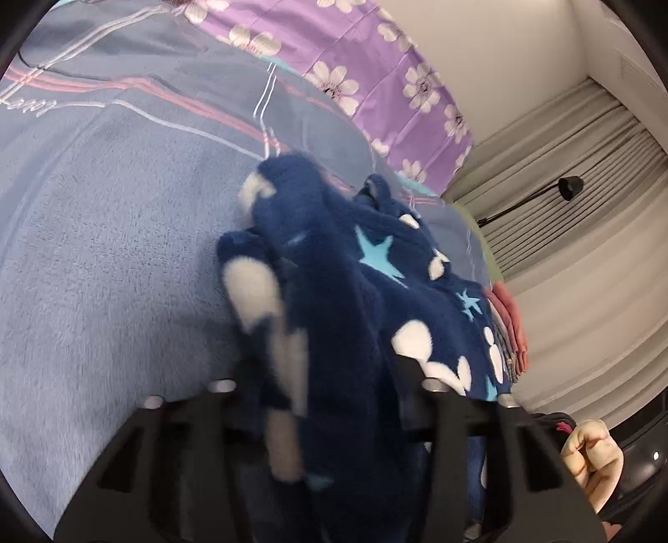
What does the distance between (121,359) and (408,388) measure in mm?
103

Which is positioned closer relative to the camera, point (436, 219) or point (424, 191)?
point (436, 219)

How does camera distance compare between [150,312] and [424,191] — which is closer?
[150,312]

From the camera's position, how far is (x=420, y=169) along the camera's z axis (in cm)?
114.4

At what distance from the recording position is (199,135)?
6.22 inches

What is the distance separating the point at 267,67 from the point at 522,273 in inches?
56.65

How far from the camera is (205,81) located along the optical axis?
0.803ft

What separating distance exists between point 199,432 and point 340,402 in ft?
0.144

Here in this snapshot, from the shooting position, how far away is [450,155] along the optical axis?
1186mm

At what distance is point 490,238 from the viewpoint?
1.304 m

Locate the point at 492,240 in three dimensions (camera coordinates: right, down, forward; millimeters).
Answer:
(943, -193, 1293)

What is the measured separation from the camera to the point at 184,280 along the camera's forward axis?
0.344ft

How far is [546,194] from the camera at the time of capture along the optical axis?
107.4 centimetres

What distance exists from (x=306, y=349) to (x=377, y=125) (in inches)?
40.87

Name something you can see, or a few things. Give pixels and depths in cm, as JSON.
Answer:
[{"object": "purple flowered pillow", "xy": [375, 84], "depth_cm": 78.6}, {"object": "navy fleece garment", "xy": [334, 318], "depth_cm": 8.4}]

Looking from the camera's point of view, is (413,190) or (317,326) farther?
(413,190)

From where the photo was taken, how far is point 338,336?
3.24 inches

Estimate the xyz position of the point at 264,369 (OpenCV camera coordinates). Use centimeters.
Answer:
(-2.5, 3.6, 8.9)
